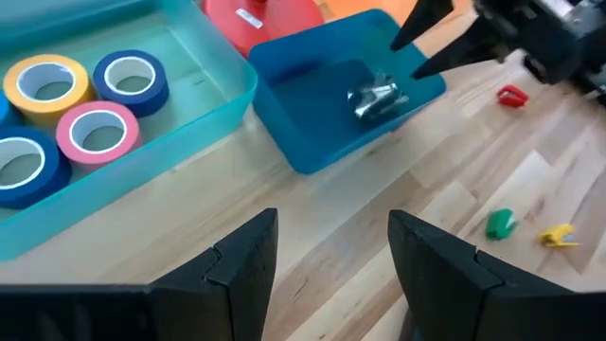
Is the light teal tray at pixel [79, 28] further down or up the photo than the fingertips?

Up

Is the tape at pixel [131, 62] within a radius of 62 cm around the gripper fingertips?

Yes

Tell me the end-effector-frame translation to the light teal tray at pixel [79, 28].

24.0 cm left, then 8.8 cm up, then 24.1 cm forward

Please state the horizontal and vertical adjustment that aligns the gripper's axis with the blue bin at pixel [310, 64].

0.5 cm left, then 5.2 cm up

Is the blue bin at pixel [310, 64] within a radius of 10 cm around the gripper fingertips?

No

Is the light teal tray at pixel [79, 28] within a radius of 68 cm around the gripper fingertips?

Yes

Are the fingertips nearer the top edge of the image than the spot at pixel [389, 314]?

Yes

